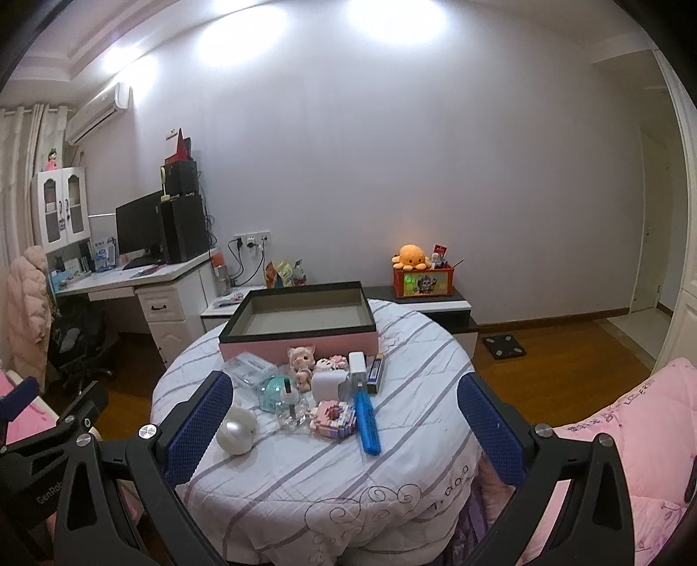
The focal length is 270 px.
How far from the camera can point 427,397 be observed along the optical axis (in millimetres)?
349

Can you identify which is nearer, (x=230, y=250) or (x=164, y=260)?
(x=164, y=260)

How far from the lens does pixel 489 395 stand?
0.275 feet

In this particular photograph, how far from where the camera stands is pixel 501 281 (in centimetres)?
161.8

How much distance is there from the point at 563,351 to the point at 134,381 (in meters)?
3.051

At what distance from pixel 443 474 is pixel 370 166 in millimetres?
1505

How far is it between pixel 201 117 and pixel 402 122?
1282 millimetres

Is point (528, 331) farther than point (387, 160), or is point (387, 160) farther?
point (528, 331)

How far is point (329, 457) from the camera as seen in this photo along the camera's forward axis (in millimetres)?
270

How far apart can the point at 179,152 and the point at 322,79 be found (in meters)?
0.933

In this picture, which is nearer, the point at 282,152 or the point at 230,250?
the point at 282,152

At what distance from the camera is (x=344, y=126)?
4.324ft

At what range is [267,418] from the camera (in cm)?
33.2

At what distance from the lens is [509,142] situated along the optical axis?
127.3 centimetres

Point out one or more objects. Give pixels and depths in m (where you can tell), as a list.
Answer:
- clear plastic case (251, 368)
- pink brick model (333, 418): 0.315 m
- white block (329, 383): 0.345 m
- pearly white rabbit toy (238, 431): 0.267 m
- striped white cloth (305, 479): 0.241 m
- blue bar (366, 418): 0.307 m

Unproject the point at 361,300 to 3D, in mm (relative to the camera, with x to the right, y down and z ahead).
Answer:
(43, 4, 628)

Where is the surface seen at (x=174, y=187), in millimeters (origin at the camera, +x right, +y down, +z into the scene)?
(-940, -621, 1188)

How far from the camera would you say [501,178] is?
53.85 inches
